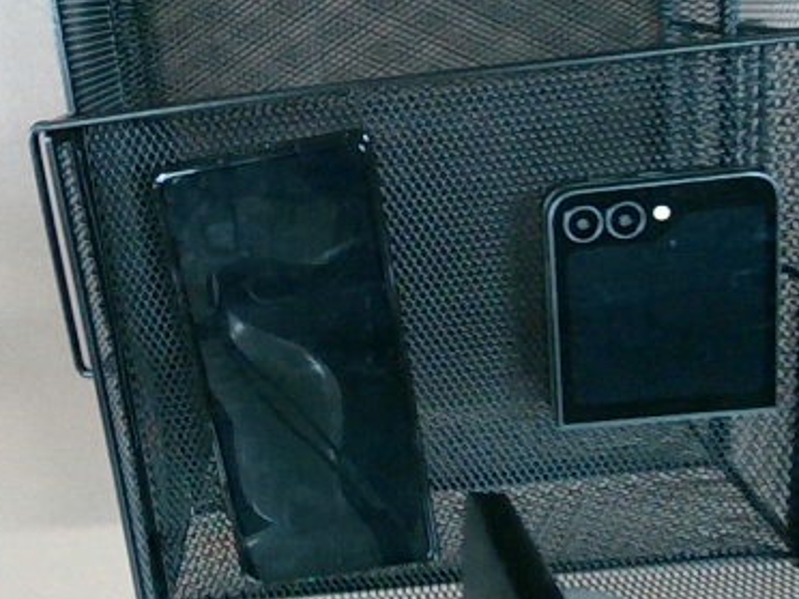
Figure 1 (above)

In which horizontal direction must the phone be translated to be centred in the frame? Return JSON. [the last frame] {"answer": "left"}
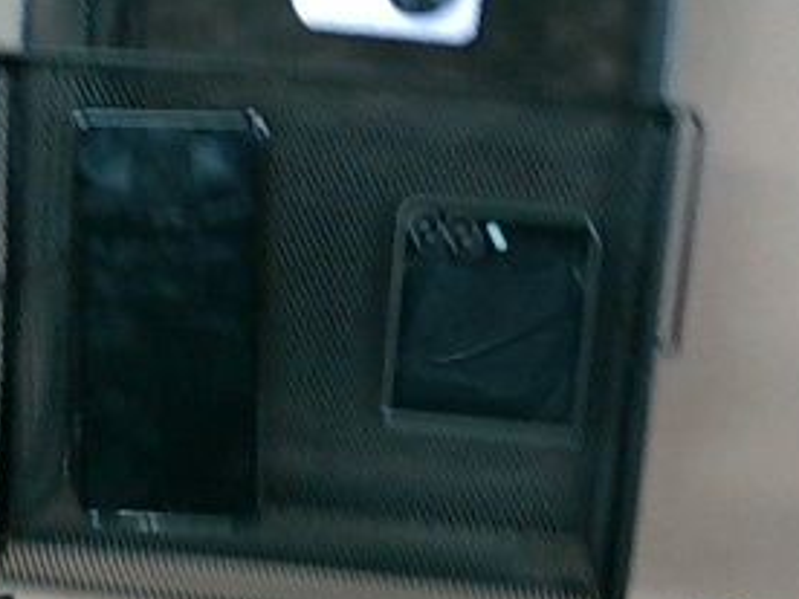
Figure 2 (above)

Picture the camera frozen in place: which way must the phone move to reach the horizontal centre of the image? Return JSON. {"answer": "right"}
